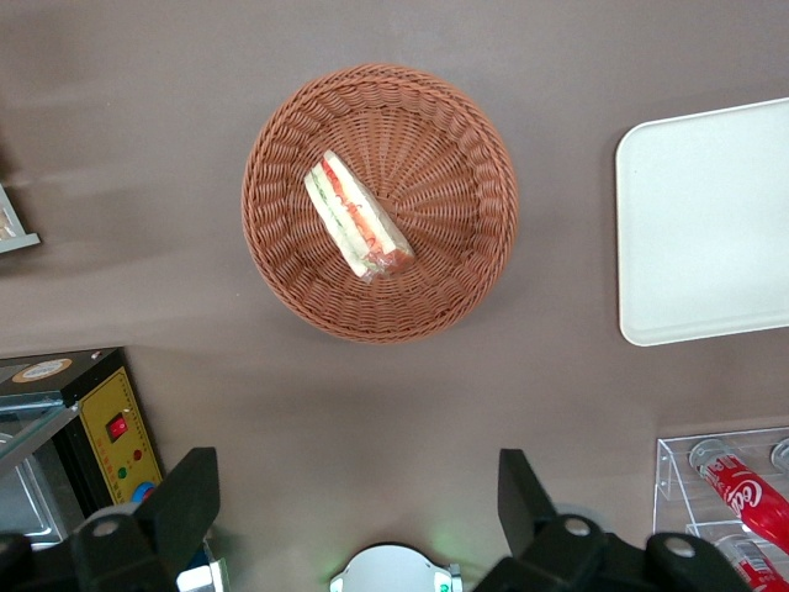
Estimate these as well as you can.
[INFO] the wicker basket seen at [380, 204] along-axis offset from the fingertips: 35.0 centimeters
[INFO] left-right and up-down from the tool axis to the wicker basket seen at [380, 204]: left: 0.4 centimeters / up: 9.7 centimeters
